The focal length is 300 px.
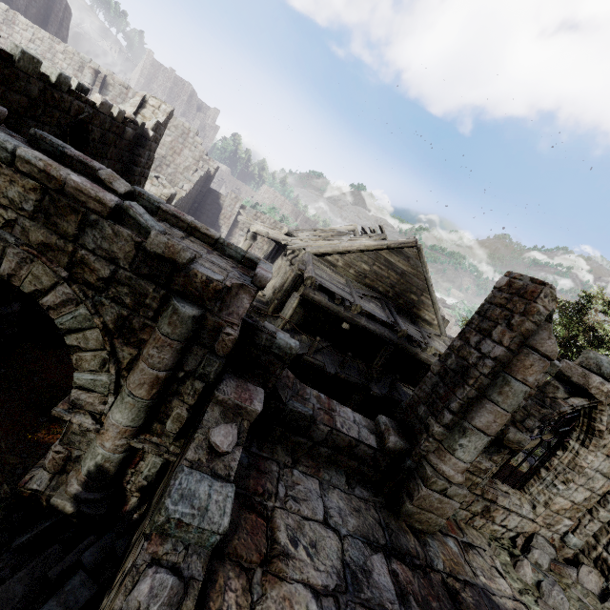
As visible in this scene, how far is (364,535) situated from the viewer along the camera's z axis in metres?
5.36

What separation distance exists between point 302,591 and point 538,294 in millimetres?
6134

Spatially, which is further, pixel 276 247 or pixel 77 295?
pixel 276 247

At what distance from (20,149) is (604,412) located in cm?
1130

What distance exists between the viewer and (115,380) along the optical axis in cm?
438

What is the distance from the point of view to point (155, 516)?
3.17m

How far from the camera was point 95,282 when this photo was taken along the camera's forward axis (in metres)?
4.05

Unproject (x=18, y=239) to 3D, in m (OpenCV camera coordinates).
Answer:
(-3.55, -0.81, 3.78)

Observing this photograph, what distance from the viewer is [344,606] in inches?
160

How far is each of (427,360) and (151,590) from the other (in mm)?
12528

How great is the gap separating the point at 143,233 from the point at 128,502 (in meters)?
4.38

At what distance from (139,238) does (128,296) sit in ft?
2.67

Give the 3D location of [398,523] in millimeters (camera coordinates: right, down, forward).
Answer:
(1882, 4384, 6113)

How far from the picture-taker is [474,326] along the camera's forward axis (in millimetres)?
6742

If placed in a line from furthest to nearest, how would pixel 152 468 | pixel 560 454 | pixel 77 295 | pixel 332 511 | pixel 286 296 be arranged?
pixel 286 296, pixel 560 454, pixel 332 511, pixel 152 468, pixel 77 295

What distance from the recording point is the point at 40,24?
28.3m

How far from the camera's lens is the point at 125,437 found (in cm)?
447

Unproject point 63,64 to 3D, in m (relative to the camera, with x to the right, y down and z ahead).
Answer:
(-17.75, -17.68, 22.41)

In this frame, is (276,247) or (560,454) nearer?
(560,454)

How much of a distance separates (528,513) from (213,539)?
824 cm

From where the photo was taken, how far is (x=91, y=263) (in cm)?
398

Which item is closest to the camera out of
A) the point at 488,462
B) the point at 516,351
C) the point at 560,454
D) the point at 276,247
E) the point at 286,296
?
the point at 516,351

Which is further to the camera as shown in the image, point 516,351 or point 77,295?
point 516,351
